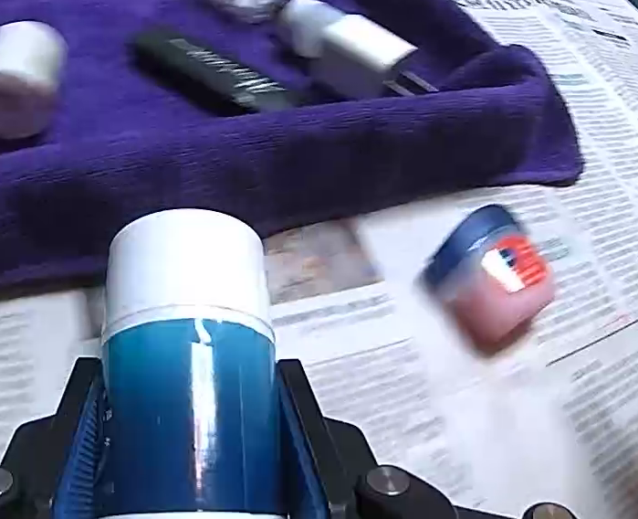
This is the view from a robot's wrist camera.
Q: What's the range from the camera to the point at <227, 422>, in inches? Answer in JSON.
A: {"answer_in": 3.7}
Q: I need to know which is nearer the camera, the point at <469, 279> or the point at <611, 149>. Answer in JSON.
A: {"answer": "point at <469, 279>"}
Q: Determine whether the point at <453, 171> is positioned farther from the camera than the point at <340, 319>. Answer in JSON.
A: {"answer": true}
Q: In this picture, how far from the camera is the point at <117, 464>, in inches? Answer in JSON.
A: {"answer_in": 3.5}
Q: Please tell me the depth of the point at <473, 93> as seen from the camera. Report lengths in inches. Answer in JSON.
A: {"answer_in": 7.1}
